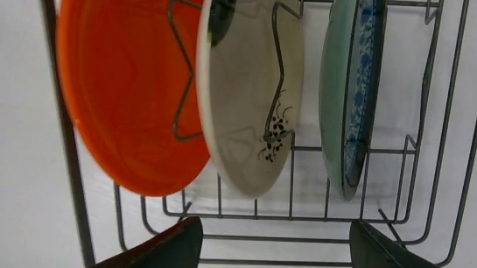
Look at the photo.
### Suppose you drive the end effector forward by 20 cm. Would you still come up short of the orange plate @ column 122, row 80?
No

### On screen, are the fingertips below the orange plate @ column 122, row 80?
Yes

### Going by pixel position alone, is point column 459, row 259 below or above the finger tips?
Below

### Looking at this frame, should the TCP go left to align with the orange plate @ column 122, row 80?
Yes

